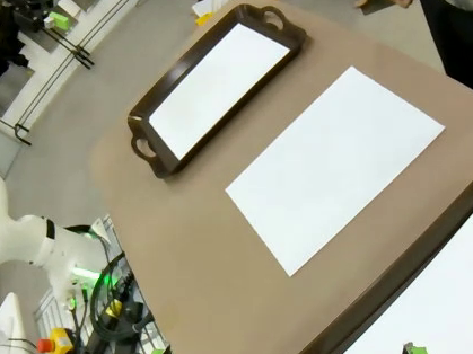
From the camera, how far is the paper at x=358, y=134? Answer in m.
Approximately 0.581 m
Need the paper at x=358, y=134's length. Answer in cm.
Approximately 29.4 cm
